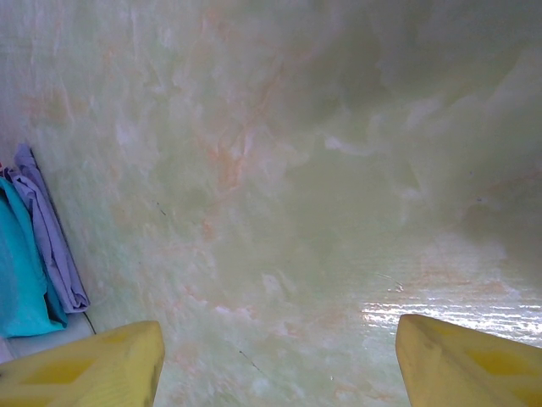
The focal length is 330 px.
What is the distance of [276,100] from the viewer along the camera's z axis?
14.4 cm

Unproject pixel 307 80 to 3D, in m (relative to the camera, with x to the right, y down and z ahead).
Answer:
(0.014, -0.049, 0.132)

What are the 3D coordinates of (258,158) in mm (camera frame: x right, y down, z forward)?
(-7, -22, 161)

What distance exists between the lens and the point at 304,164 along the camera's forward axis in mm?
144

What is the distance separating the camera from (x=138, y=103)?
0.720 ft

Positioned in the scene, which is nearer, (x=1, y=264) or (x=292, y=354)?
(x=292, y=354)

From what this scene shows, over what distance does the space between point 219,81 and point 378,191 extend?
95 millimetres

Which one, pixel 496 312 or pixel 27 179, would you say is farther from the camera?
pixel 27 179

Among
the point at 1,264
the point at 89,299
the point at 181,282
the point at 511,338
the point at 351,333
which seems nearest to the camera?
the point at 511,338

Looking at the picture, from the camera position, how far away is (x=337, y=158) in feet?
0.435

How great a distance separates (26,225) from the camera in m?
0.400

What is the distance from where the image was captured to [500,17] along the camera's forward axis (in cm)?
8.8

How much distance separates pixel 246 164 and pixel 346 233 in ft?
0.204

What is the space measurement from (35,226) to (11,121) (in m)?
0.159

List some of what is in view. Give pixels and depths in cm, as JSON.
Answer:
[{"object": "pale green marbled tabletop", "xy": [279, 170], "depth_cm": 15.4}]

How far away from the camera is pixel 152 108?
0.210m

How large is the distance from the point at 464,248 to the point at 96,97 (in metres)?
0.270

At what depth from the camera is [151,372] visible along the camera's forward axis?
0.086 metres
